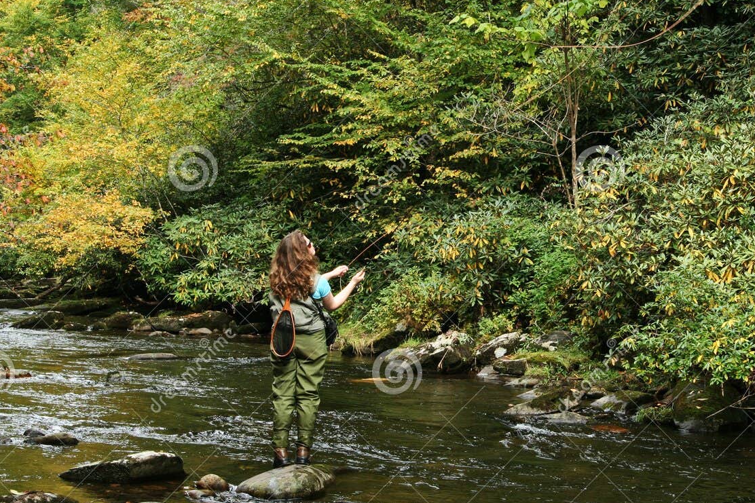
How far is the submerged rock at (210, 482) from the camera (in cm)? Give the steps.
Opposite edges: (195, 482), (230, 488)
Real size ~ 26.0 cm
Size in pixels = sqrt((230 - 195)**2 + (488 - 482)**2) = 36 px
Focal length ~ 870 px
Depth = focal length * real size / size in pixels = 870 * 26.0 / 36 = 628.3 cm
